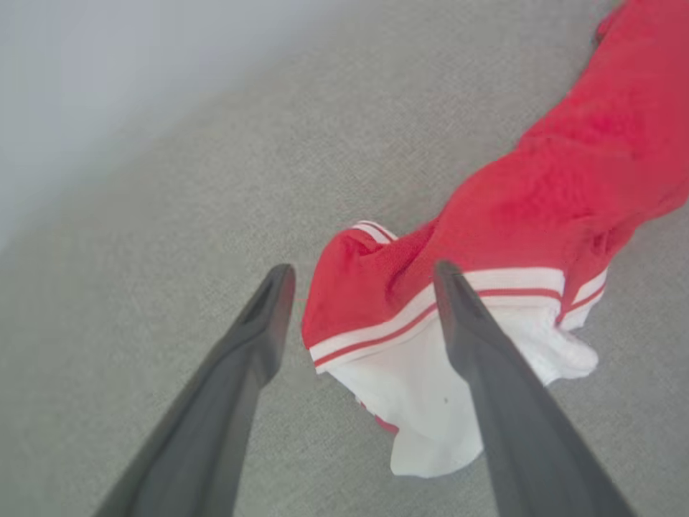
The difference in camera distance, point [429, 52] minus point [567, 400], is 9.7 cm.
The difference in camera distance, point [30, 111] minus point [499, 404], is 35.7 cm.
The difference in camera distance, point [273, 440] minus point [433, 452], is 4.6 cm.
